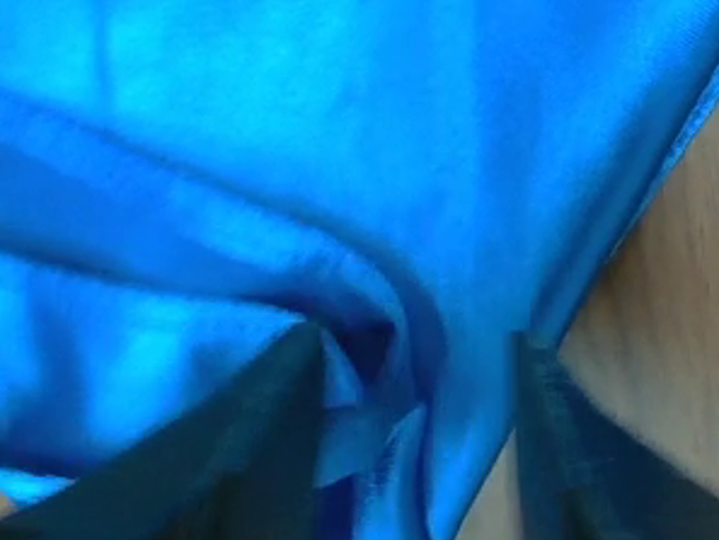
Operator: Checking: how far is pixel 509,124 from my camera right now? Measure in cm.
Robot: 14.6
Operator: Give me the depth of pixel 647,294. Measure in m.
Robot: 0.159
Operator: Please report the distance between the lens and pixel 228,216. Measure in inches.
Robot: 6.6
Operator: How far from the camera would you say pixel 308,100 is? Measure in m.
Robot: 0.157
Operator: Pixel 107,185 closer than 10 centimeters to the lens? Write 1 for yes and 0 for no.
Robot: 0
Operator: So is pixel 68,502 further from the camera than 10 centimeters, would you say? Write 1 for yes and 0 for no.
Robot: 0
